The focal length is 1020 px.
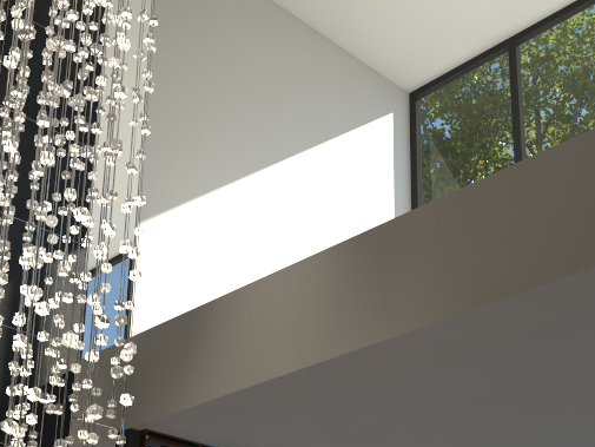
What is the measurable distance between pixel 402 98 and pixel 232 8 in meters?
1.64

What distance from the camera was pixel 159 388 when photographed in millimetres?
4856

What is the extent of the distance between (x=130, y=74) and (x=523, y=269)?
10.0 ft

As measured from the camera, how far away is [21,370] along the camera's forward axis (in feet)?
9.00

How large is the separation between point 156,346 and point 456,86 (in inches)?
138

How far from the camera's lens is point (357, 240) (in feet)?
13.7

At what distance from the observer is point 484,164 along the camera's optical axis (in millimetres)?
7073

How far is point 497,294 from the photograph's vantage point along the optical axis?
3.56m

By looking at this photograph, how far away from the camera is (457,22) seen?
719 centimetres

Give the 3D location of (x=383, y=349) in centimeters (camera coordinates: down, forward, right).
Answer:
(49, 396, 34)

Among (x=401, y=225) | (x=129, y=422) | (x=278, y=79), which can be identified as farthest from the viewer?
(x=278, y=79)

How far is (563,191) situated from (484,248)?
340 mm

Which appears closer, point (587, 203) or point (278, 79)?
point (587, 203)

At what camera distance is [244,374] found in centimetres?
442

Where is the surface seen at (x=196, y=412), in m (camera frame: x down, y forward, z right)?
(0.88, 4.68, -0.48)

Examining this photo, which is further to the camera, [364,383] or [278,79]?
[278,79]

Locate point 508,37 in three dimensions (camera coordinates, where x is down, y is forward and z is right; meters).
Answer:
(-1.23, 7.30, 1.43)

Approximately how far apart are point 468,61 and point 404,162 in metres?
0.81

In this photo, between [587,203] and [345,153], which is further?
[345,153]

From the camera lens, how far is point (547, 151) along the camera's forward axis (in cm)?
364

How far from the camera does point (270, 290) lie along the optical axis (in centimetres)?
449

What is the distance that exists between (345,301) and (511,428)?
1.30 meters

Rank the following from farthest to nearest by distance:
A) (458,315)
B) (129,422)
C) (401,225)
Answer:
(129,422), (401,225), (458,315)
